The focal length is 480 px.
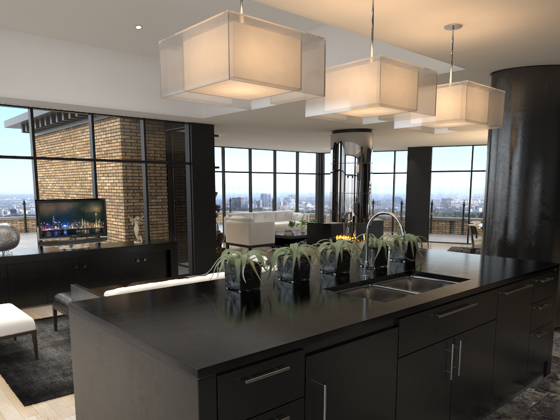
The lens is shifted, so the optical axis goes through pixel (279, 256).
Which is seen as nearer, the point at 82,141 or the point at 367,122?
the point at 367,122

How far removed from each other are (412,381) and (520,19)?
8.39 feet

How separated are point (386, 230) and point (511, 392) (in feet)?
42.2

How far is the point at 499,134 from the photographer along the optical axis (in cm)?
471

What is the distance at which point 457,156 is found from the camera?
44.2 ft

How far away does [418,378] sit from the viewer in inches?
94.2

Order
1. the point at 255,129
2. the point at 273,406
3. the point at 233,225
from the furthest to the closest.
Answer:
the point at 233,225, the point at 255,129, the point at 273,406

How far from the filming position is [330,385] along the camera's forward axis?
76.6 inches

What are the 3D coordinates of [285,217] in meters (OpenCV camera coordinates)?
(0.16, -1.21, 15.22)

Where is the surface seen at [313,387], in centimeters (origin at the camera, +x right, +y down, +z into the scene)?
(13, 51, 188)

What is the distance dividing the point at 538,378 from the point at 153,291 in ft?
9.39

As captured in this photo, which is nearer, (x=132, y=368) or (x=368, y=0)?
(x=132, y=368)

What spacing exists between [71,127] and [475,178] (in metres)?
10.5

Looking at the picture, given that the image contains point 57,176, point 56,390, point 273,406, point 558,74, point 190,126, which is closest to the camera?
point 273,406

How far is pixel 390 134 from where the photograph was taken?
34.7ft

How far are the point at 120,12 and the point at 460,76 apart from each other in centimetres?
422

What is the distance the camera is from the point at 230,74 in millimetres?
1866

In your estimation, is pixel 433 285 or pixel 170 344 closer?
pixel 170 344

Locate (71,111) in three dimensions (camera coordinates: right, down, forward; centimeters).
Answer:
(-310, -215, 718)

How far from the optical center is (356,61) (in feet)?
8.45

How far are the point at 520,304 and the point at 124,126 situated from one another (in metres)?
6.64

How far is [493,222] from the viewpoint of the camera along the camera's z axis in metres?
4.84

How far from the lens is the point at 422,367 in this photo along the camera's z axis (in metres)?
2.41
